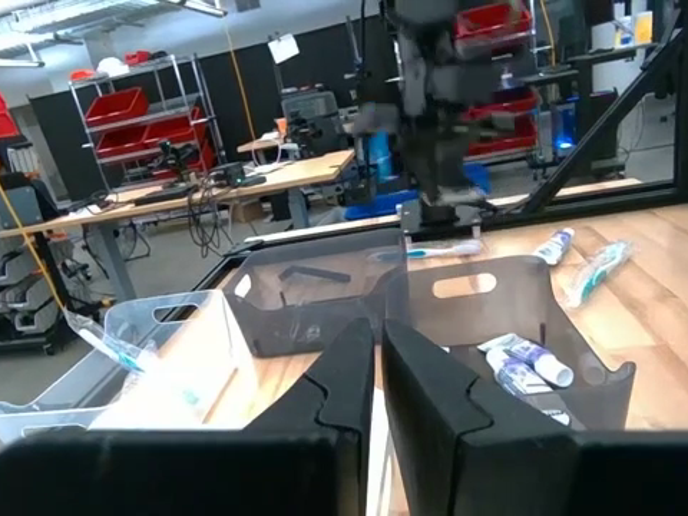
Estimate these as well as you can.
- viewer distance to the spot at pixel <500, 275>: 42.6 cm
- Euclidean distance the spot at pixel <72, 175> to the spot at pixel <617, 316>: 571.5 cm
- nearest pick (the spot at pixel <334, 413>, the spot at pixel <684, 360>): The spot at pixel <334, 413>
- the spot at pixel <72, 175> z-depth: 503.8 cm
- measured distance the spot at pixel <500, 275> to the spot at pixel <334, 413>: 39.0 cm
